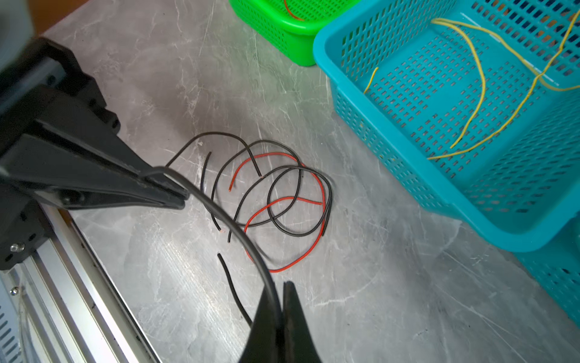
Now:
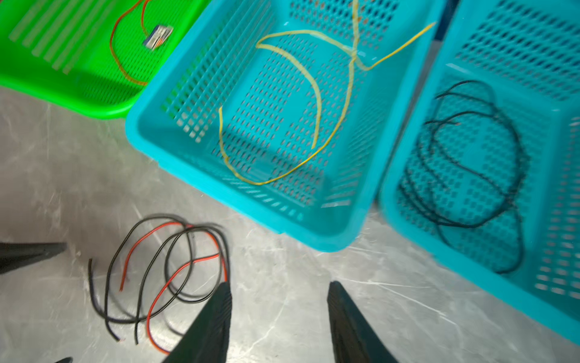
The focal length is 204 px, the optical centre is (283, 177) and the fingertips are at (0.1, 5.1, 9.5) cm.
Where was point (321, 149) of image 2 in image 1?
[460, 153]
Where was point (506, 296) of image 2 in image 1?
out of view
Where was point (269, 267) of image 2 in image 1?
[367, 240]
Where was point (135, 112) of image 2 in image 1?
[326, 32]
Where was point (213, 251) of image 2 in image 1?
[317, 198]
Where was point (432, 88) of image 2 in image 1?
out of view
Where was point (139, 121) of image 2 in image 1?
[326, 42]
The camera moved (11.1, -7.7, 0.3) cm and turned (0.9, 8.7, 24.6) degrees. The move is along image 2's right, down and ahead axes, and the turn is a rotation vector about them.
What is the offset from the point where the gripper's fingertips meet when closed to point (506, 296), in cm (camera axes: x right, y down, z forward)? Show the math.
In image 1: out of view, so can't triangulate
Depth by eye ≈ 17.0 cm
Right of the camera ≈ 18.6 cm
Down from the camera ≈ 9.3 cm
From the fingertips = (right, down, depth) − fingertips = (18.6, 9.3, 17.0) − (0.1, 5.1, 9.5) = (18.5, 4.2, 7.5) cm
Would the fingertips close on that exact spot? no
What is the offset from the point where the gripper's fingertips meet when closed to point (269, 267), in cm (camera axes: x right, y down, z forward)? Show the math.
In image 1: (367, 240)
Lens distortion: small
With the camera's turn undone = (367, 240) rotated by (-0.9, -8.7, -24.6) degrees = (352, 207)
Parallax in x = 352 − 269 = 83 px
Pixels from centre = 352 − 283 = 69 px
Depth = (focal length × move right − pixels from centre × move ahead) / parallax = (204 × 11.1 − 69 × 0.3) / 83 = (2264.4 − 20.7) / 83 = 2243.7 / 83 = 27.0 cm
Right of the camera ≈ -1.9 cm
Down from the camera ≈ 11.1 cm
From the fingertips = (right, down, depth) − fingertips = (-1.9, 11.1, 27.0) − (0.1, 5.1, 9.5) = (-2.0, 6.0, 17.5) cm
Would the fingertips close on that exact spot? no
